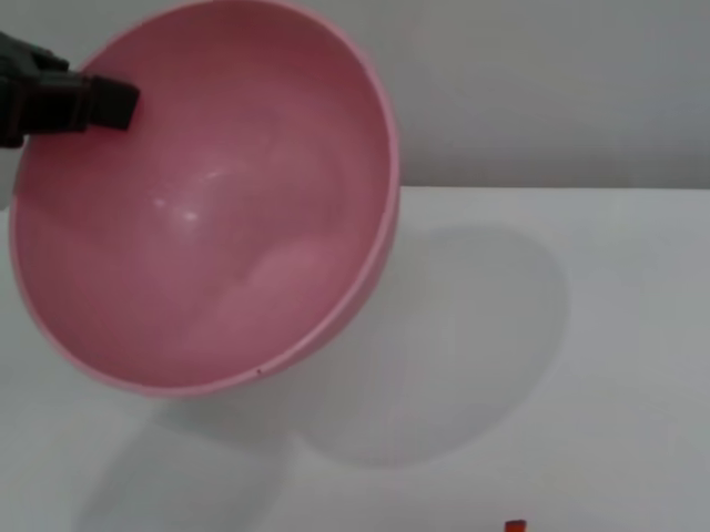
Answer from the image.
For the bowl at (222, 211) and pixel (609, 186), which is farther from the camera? pixel (609, 186)
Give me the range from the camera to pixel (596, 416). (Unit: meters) Roughly 0.323 meters.
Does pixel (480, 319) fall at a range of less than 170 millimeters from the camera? no
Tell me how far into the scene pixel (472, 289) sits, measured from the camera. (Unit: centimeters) I'd say 39.3 centimeters.
